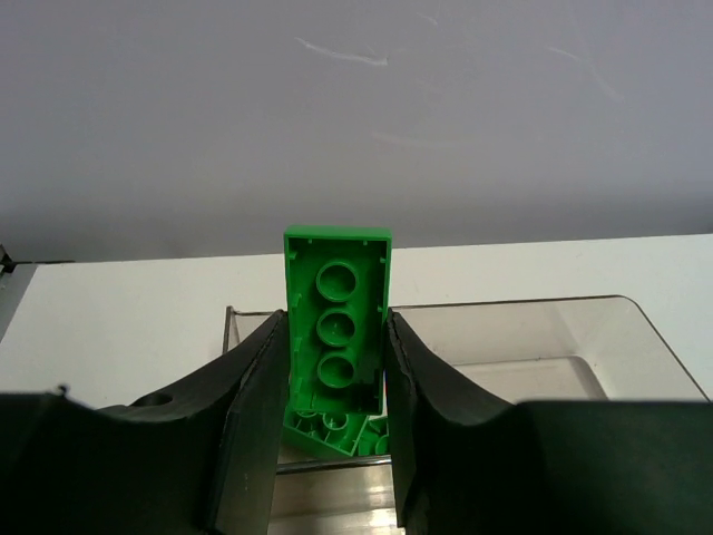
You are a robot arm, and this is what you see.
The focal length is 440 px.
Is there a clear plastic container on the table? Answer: Yes, there is.
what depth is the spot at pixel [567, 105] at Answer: about 32.7cm
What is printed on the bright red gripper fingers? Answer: The gripper fingers are black, not red, and no printing is visible on them.
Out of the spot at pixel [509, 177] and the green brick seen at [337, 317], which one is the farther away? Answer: the spot at pixel [509, 177]
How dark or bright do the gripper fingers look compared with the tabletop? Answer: The gripper fingers look very dark, almost in silhouette, while the tabletop is much brighter.
